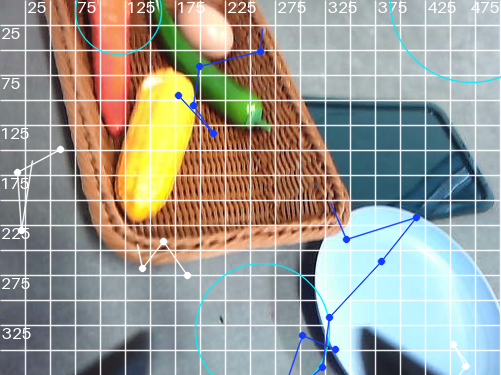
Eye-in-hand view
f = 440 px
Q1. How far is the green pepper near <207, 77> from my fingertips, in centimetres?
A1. The gap is 32.7 cm.

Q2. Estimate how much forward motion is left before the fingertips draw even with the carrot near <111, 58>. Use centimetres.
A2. 27.2 cm along the approach axis.

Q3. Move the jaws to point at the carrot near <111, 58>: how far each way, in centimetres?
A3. It needs 11.5 cm left and 7.8 cm up.

